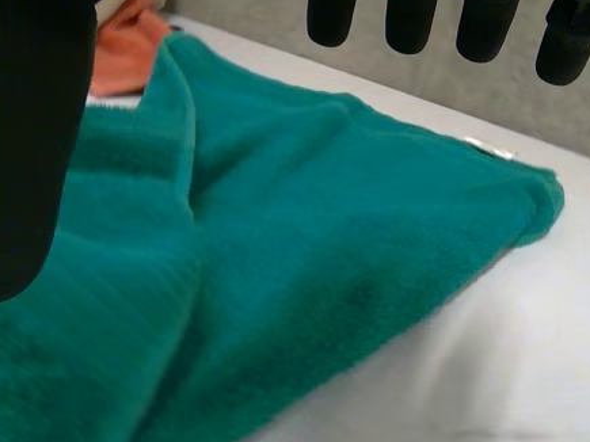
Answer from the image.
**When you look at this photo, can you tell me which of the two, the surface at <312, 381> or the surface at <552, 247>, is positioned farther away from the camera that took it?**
The surface at <552, 247>

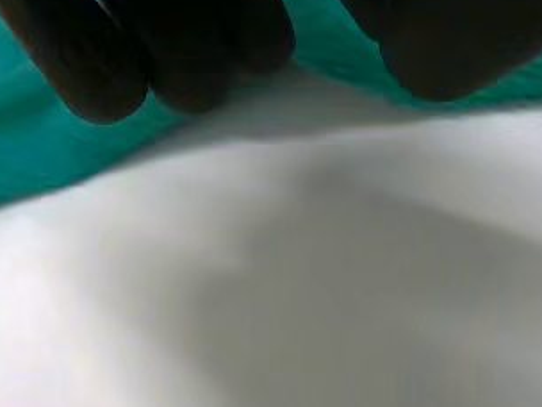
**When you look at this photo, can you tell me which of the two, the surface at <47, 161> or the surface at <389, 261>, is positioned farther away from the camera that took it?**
The surface at <47, 161>

